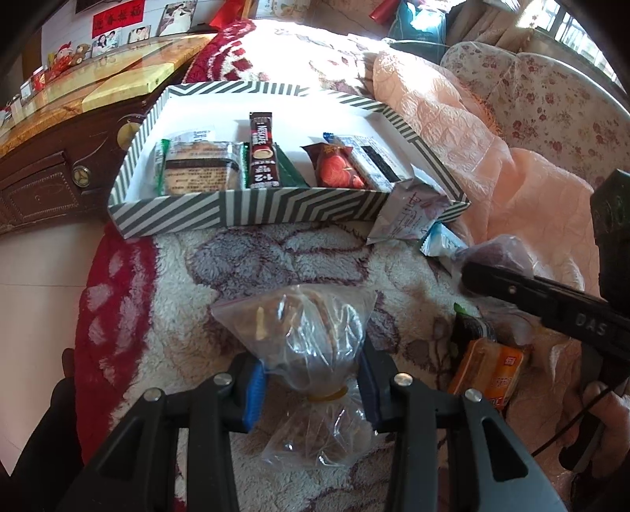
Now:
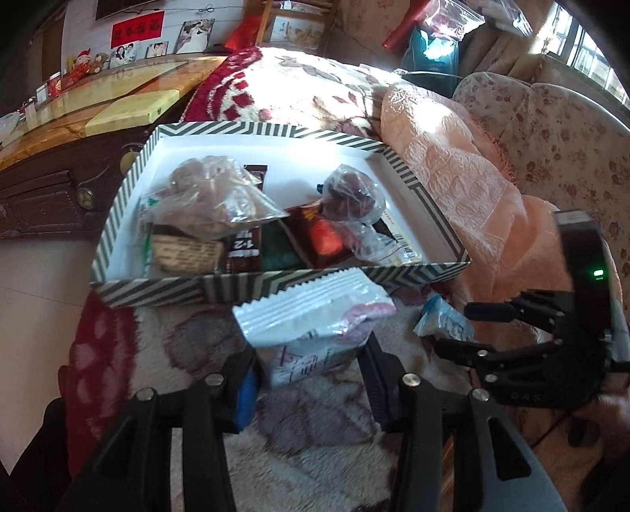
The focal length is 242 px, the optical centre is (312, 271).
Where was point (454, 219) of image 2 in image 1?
[447, 163]
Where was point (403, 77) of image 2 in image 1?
[391, 46]
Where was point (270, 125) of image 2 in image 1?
[275, 84]
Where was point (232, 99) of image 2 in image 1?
[232, 63]
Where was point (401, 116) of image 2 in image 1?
[392, 77]
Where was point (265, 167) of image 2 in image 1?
[270, 114]
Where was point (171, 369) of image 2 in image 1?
[195, 286]
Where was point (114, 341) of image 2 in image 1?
[131, 272]
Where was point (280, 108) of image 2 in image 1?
[276, 71]
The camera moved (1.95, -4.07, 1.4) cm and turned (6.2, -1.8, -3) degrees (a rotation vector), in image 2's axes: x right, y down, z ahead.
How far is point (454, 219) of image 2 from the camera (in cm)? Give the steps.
Same point in image 1: (447, 163)
Lens distortion: too large to triangulate
Depth by eye ≈ 25.3 cm
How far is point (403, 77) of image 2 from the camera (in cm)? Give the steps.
Same point in image 1: (391, 46)
Lens distortion: too large to triangulate
Depth by eye ≈ 52.6 cm
